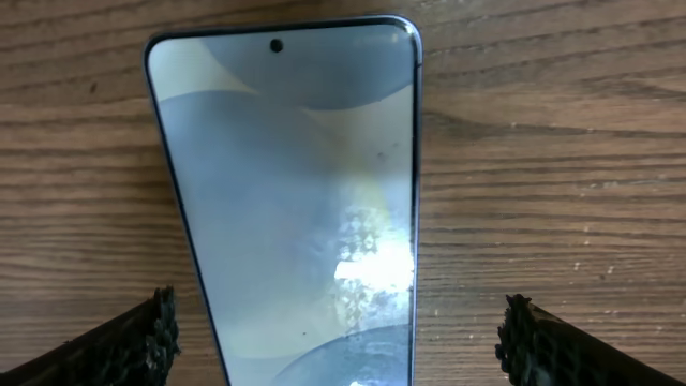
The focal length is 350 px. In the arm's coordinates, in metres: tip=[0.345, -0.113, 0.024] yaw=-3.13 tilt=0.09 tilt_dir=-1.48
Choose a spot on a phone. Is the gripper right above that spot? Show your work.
Phone: at (286, 101)
Going straight down, the gripper lands at: (341, 266)
Error right in the picture ~ -0.016 m
Error up in the picture ~ 0.055 m
Picture right, in the arm's axes = (cos(yaw), sin(yaw)) = (cos(-3.13), sin(-3.13)) = (-1.000, -0.012)
Picture up, in the arm's axes = (-sin(yaw), cos(yaw)) = (0.012, -1.000)
Move = error right * picture right + error up * picture up = -0.016 * (-1.000, -0.012) + 0.055 * (0.012, -1.000) = (0.017, -0.055) m
Target = tip + move = (0.345, -0.113) + (0.017, -0.055) = (0.362, -0.168) m
Length of the move = sqrt(0.017**2 + (-0.055)**2) = 0.058 m
Lined up (within 0.02 m)? 0.058 >= 0.02, so no
